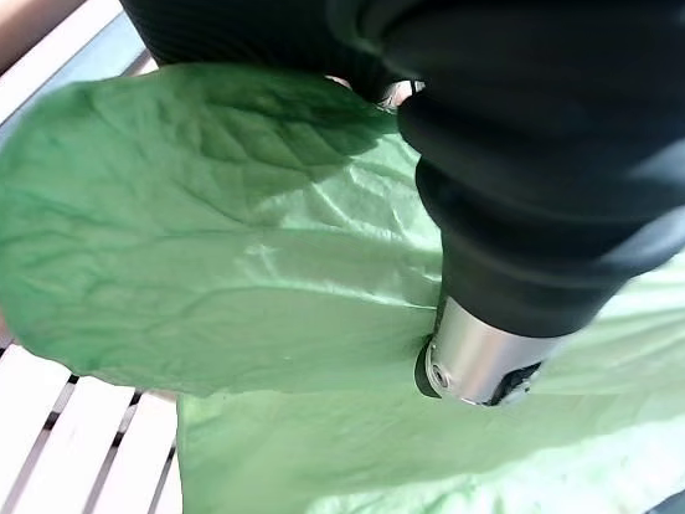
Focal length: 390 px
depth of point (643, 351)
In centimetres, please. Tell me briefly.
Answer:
The range from the camera to point (643, 351) is 12.2 centimetres.
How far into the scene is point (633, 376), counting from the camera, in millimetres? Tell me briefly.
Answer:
In this image, the depth of point (633, 376) is roughly 127 millimetres.
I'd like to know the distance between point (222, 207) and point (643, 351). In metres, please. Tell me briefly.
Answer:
Going straight from point (222, 207) to point (643, 351) covers 0.132 metres.
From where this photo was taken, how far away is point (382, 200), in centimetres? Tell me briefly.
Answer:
The estimated depth of point (382, 200) from the camera is 9.3 centimetres.
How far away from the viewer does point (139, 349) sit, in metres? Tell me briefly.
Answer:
In this image, the depth of point (139, 349) is roughly 0.100 metres.
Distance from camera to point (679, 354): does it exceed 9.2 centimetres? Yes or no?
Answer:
yes
